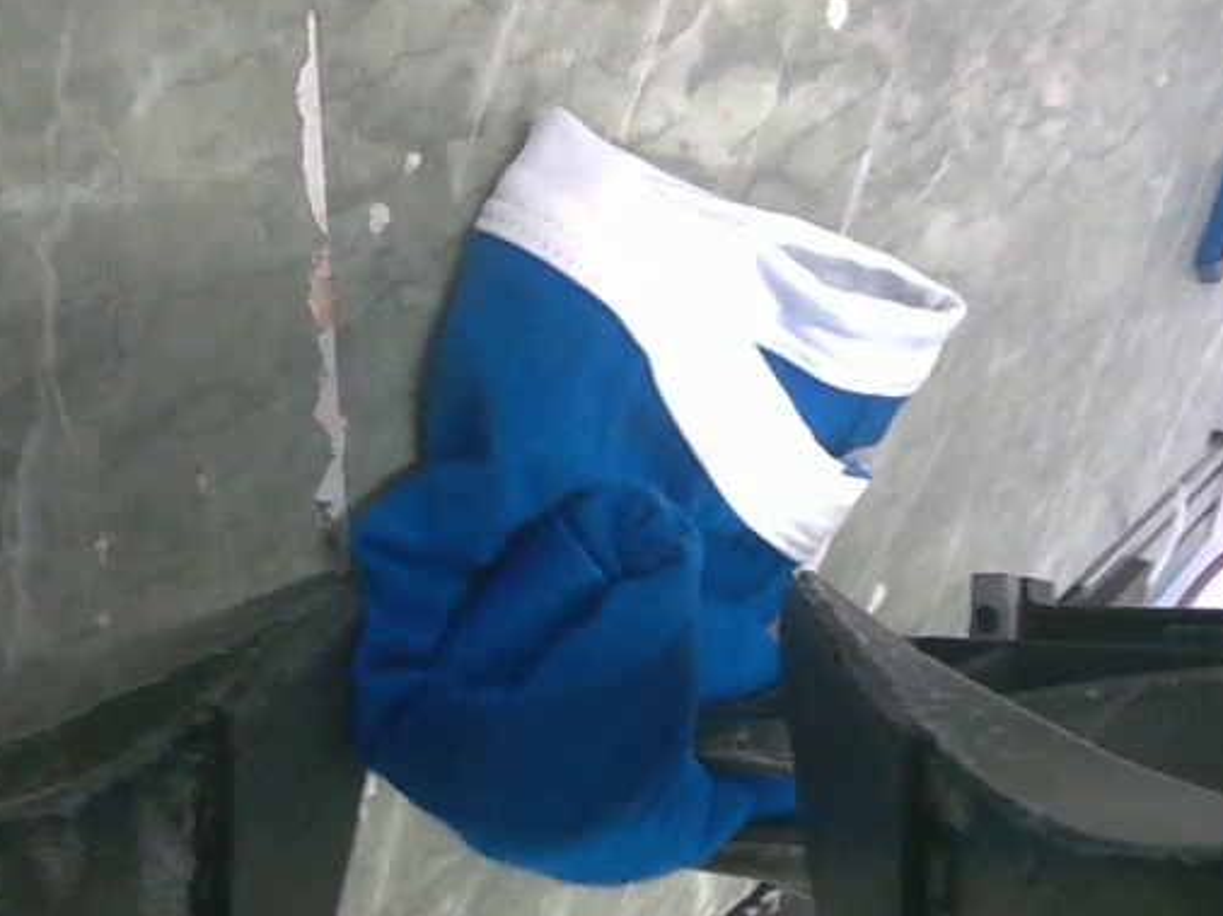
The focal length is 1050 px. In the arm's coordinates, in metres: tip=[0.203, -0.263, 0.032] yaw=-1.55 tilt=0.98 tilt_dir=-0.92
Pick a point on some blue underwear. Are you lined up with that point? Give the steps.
Blue underwear: pixel (564, 600)
Where the gripper would land, going straight down: (575, 583)
Error right in the picture ≈ -0.008 m
Error up in the picture ≈ 0.002 m
Picture right, in the arm's axes = (cos(yaw), sin(yaw)) = (cos(-1.55), sin(-1.55)) = (0.021, -1.000)
Picture up, in the arm's axes = (-sin(yaw), cos(yaw)) = (1.000, 0.021)
Move = error right × picture right + error up × picture up = -0.008 × (0.021, -1.000) + 0.002 × (1.000, 0.021) = (0.002, 0.008) m
Target = tip + move = (0.203, -0.263) + (0.002, 0.008) = (0.205, -0.255) m
Length of the move = √(0.002² + 0.008²) = 0.008 m
Lined up (within 0.02 m)? 0.008 < 0.02, so yes
